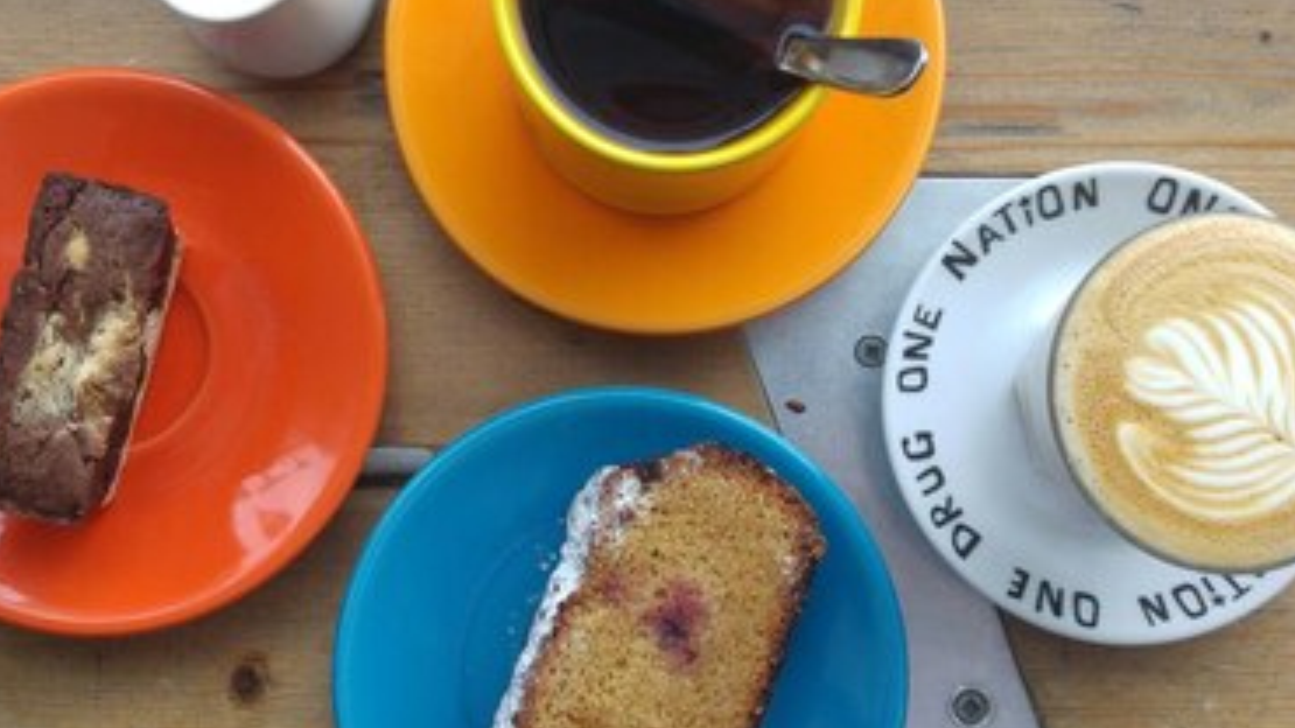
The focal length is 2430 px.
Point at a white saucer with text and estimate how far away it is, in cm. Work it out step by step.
Position in the image: (992, 439)
Edge pixels: (1009, 190), (1069, 635)
Apparent span = sqrt((1069 - 1009)^2 + (635 - 190)^2) = 449 px
Physical span: about 12.6 cm
Depth = focal length * physical span / apparent span = 2430 * 12.6 / 449 = 68.2 cm
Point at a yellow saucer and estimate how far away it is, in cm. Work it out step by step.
Position in the image: (610, 239)
Edge pixels: (386, 57), (918, 162)
Apparent span = sqrt((918 - 386)^2 + (162 - 57)^2) = 542 px
Physical span: about 15.1 cm
Depth = focal length * physical span / apparent span = 2430 * 15.1 / 542 = 67.7 cm
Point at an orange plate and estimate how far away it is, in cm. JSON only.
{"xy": [208, 386], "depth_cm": 69.3}
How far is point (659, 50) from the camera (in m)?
0.639
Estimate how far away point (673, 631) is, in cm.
67.7
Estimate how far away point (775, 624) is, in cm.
67.5
